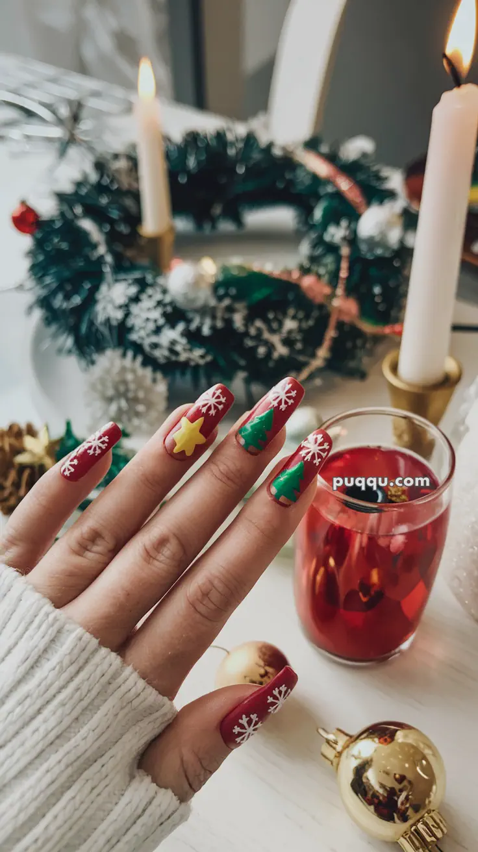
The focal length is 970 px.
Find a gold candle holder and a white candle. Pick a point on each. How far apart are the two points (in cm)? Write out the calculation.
Gold candle holder: at (419, 402), depth ≈ 49.4 cm
White candle: at (152, 157), depth ≈ 61.8 cm
Offset across the image ≈ 21.7 cm
Depth offset = 61.8 − 49.4 = 12.4 cm
Distance = √(offset across the image² + depth offset²) = √(21.7² + 12.4²) = 25.0 cm
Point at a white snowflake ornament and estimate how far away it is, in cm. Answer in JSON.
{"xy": [125, 393], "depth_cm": 53.6}
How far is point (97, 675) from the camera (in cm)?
38.6
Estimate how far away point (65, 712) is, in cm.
37.9
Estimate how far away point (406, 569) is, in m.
0.431
